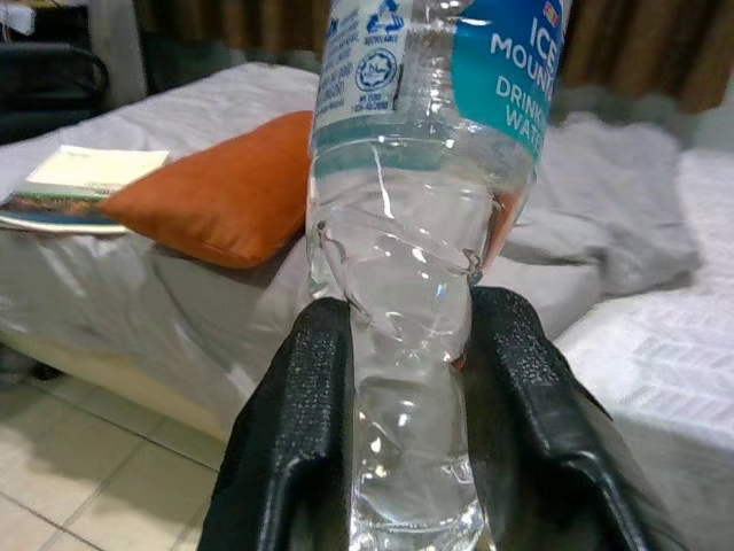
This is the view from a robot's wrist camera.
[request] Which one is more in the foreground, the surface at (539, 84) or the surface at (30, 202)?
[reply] the surface at (539, 84)
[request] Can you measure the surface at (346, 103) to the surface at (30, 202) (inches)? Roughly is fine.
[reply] 31 in
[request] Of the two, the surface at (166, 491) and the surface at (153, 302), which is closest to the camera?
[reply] the surface at (153, 302)
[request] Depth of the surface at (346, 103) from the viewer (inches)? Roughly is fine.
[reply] 4 in
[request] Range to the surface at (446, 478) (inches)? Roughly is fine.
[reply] 4 in
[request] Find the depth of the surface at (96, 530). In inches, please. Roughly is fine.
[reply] 30 in
